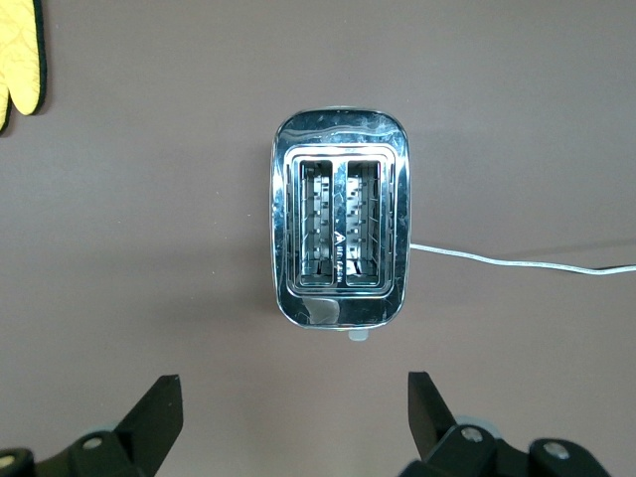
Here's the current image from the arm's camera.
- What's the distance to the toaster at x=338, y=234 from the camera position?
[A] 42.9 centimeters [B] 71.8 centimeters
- [A] 42.9 centimeters
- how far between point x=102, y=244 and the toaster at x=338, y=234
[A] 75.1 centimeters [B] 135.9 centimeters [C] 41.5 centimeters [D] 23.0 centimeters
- [C] 41.5 centimeters
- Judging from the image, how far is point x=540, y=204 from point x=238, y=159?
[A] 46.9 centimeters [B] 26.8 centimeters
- [A] 46.9 centimeters
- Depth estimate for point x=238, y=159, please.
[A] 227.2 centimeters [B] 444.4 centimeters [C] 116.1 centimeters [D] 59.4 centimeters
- [D] 59.4 centimeters
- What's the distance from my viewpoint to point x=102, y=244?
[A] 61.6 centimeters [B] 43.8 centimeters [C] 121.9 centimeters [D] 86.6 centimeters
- [A] 61.6 centimeters
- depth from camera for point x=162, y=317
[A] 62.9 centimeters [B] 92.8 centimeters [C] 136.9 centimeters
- [A] 62.9 centimeters
